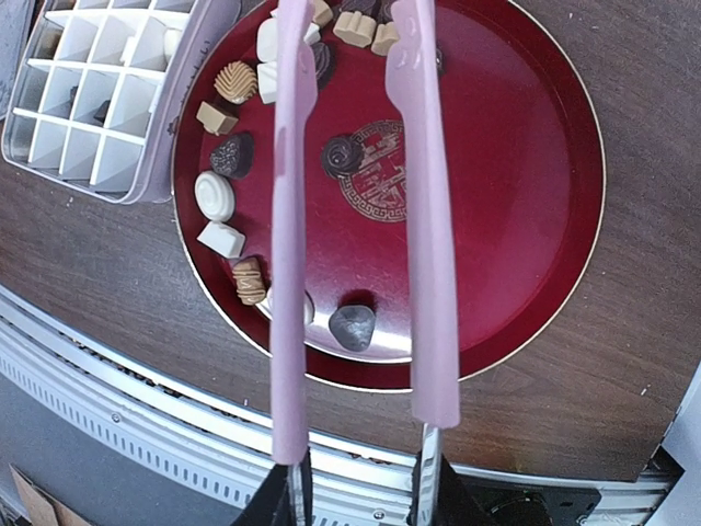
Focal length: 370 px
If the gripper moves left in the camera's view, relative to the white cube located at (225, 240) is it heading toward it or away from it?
toward it

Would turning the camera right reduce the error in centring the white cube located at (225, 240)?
no

